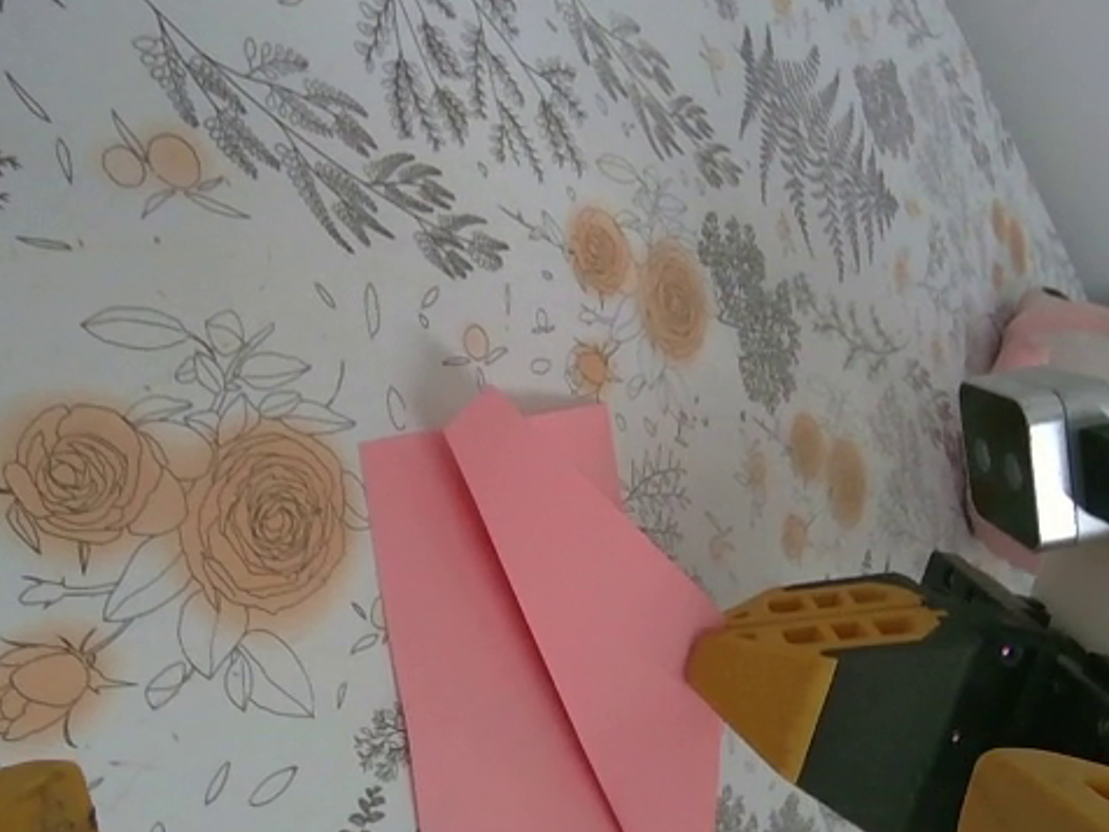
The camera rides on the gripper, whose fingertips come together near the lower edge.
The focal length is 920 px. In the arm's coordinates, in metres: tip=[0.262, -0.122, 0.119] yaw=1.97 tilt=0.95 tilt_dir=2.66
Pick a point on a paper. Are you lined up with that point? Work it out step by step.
Paper: at (546, 628)
Going straight down, the gripper lands at: (87, 693)
Offset right in the picture ≈ 0.115 m
Offset up in the picture ≈ 0.005 m
Picture right, in the arm's axes = (cos(yaw), sin(yaw)) = (cos(1.97), sin(1.97)) = (-0.389, 0.921)
Picture up, in the arm's axes = (-sin(yaw), cos(yaw)) = (-0.921, -0.389)
Move = offset right * picture right + offset up * picture up = 0.115 * (-0.389, 0.921) + 0.005 * (-0.921, -0.389) = (-0.049, 0.104) m
Goal = tip + move = (0.262, -0.122) + (-0.049, 0.104) = (0.213, -0.018) m
Distance to move = sqrt((-0.049)^2 + 0.104^2) = 0.115 m
Lined up (within 0.02 m)? 0.115 >= 0.02, so no
